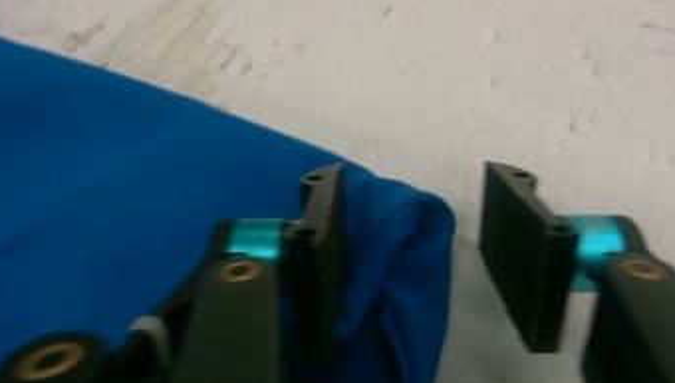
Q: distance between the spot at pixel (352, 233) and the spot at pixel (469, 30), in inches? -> 3.4 inches
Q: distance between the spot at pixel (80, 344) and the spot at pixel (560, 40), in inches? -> 5.6 inches
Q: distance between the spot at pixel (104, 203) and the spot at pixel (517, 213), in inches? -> 5.1 inches
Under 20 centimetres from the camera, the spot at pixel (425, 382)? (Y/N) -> Y
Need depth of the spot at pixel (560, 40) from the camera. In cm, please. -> 13.1 centimetres
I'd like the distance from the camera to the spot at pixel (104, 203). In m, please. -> 0.147 metres
